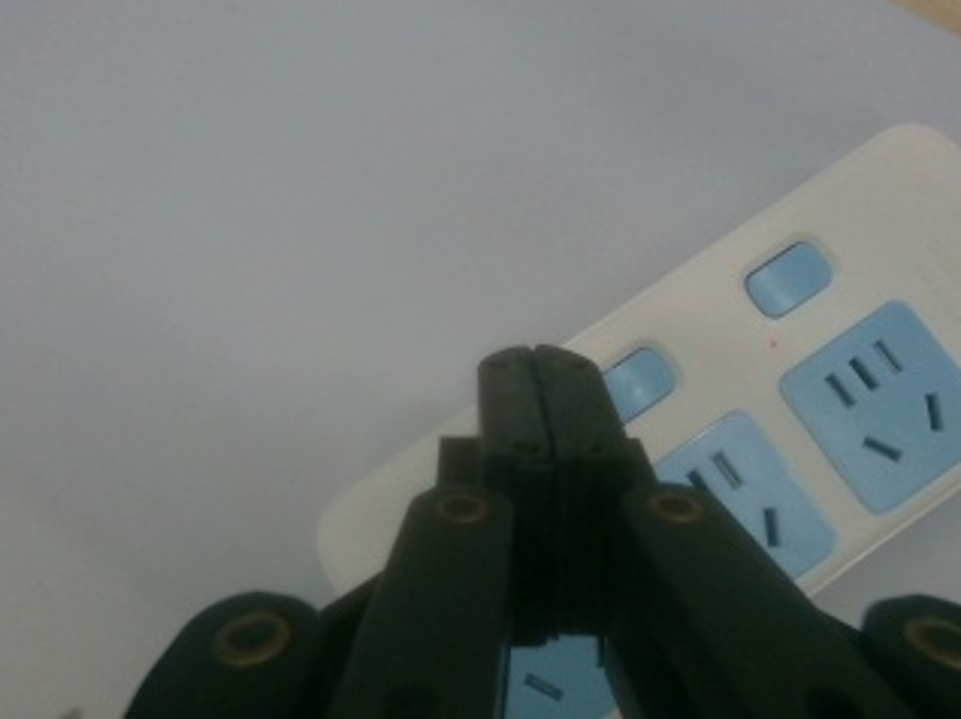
> Which side of centre would the power strip appear on in a copy of this photo wrongly mirrored left-to-right twice, right or left?
right
> For a person standing where the camera is and facing the same way, which hand, right or left, is nearer to the blue switch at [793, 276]?
right
> Would lifting the power strip straight up in the picture leave it on the right side of the image?
yes
